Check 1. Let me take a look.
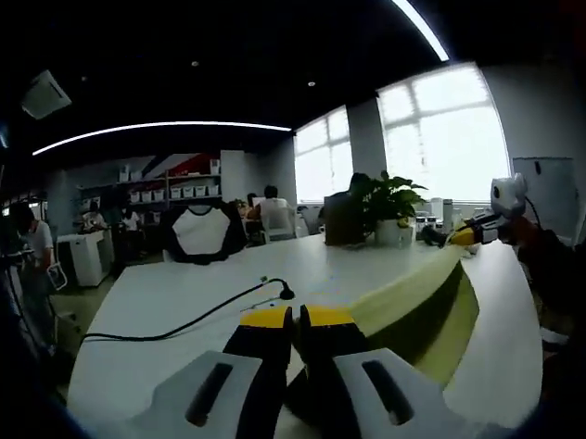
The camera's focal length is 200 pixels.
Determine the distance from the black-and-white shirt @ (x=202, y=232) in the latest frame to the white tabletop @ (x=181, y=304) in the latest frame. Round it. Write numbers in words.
Fifty-nine centimetres
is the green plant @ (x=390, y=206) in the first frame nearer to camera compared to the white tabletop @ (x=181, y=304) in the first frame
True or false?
False
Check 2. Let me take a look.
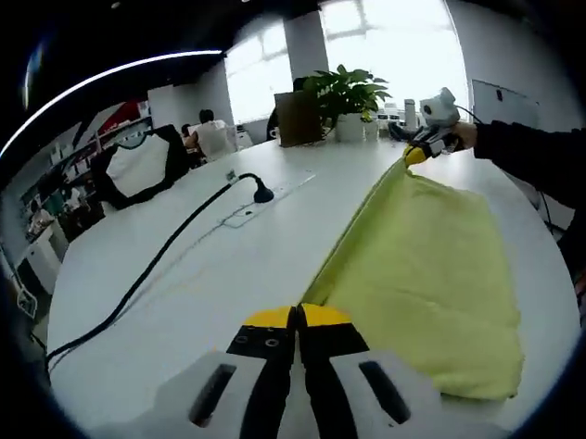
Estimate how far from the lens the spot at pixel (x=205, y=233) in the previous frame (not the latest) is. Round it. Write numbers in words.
Ninety-six centimetres
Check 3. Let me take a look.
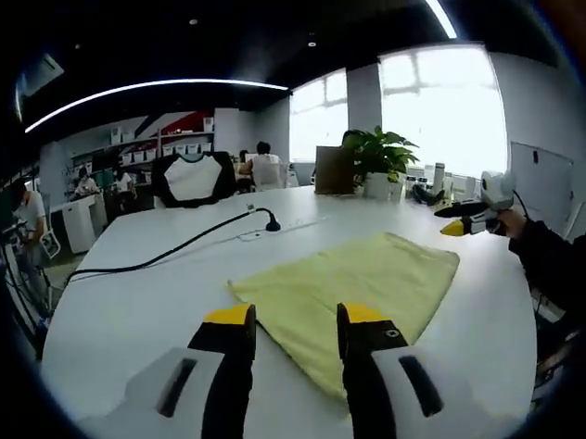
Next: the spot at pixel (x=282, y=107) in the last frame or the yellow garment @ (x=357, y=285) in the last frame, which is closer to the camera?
The yellow garment @ (x=357, y=285) in the last frame
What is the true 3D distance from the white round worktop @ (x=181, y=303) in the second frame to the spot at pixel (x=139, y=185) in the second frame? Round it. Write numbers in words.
Seventy-one centimetres
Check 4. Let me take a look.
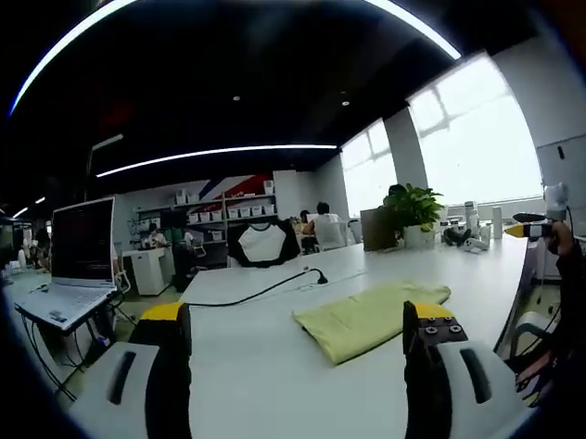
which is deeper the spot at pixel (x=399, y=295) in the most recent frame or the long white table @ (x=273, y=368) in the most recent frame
The spot at pixel (x=399, y=295) in the most recent frame
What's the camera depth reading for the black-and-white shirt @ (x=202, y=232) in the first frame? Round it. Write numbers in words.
Ninety-five centimetres
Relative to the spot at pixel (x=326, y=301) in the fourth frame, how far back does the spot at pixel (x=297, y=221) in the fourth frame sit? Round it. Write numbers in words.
Two hundred ninety-seven centimetres
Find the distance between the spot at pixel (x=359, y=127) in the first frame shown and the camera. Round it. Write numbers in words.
Two hundred seventy-three centimetres
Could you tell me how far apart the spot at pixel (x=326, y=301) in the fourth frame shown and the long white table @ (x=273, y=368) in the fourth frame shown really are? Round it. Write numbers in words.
Twenty-nine centimetres
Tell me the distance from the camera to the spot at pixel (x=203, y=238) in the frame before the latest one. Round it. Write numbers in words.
Forty-four centimetres
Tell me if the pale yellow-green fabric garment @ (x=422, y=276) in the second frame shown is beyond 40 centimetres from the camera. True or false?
False
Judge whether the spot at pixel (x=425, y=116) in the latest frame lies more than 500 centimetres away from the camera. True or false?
False
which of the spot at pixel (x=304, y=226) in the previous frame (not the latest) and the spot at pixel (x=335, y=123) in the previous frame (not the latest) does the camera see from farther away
The spot at pixel (x=335, y=123) in the previous frame (not the latest)
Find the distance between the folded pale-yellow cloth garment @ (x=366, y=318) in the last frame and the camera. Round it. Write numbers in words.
Thirty-seven centimetres
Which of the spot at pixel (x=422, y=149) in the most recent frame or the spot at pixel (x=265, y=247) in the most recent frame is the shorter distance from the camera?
The spot at pixel (x=265, y=247) in the most recent frame
